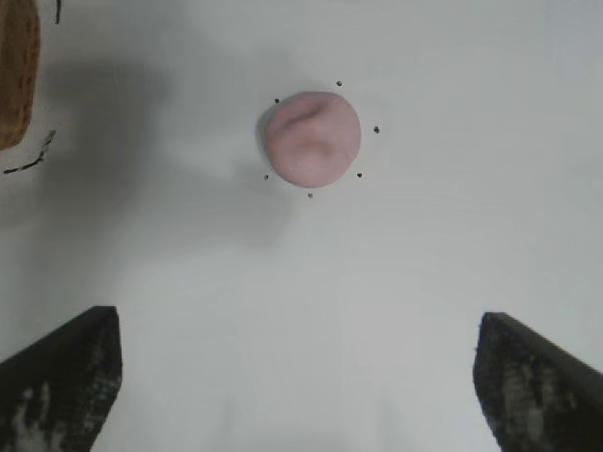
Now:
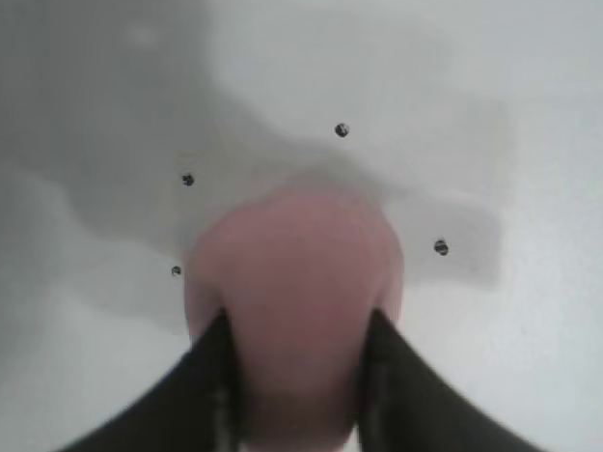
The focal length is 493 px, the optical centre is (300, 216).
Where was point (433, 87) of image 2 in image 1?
[367, 70]
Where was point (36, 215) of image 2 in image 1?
[206, 112]
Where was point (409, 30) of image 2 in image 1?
[358, 50]
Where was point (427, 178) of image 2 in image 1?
[365, 102]
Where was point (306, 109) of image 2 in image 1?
[319, 75]
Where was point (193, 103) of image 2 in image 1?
[275, 71]
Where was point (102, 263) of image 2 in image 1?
[230, 132]
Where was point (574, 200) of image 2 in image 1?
[421, 113]
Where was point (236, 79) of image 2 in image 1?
[293, 64]
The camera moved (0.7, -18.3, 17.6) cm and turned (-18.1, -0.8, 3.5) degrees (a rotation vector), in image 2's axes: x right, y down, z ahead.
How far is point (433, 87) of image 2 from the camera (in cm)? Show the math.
Same point in image 1: (367, 70)
Lens distortion: small
With the camera's turn undone = (367, 70) rotated by (18.1, 0.8, -3.5) degrees = (370, -130)
Parallax in y = -130 - 87 = -217 px
Pixels from centre = -130 - 216 = -346 px
Depth = (focal length * move down - pixels from centre * move ahead) / parallax = (493 * (-18.3) - (-346) * 17.6) / (-217) = (-9021.9 - (-6089.6)) / (-217) = -2932.3 / (-217) = 13.5 cm
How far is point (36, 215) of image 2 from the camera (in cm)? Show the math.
Same point in image 1: (206, 112)
Lens distortion: small
With the camera's turn undone = (206, 112) rotated by (18.1, 0.8, -3.5) degrees = (190, -61)
Parallax in y = -61 - 215 = -276 px
Pixels from centre = -61 - 216 = -277 px
Depth = (focal length * move down - pixels from centre * move ahead) / parallax = (493 * (-18.3) - (-277) * 17.6) / (-276) = (-9021.9 - (-4875.2)) / (-276) = -4146.7 / (-276) = 15.0 cm
